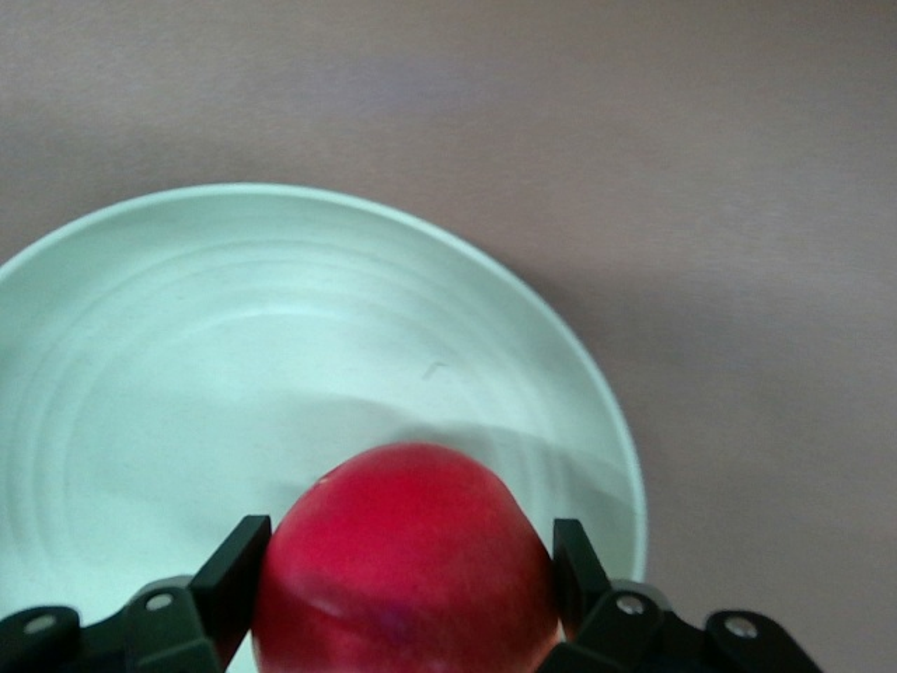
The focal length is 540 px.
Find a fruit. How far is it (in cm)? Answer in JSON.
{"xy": [407, 567], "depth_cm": 11.1}
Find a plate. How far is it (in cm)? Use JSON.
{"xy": [210, 342], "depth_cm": 17.5}
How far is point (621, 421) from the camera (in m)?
0.169
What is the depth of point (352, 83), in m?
0.161
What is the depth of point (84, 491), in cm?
18.4
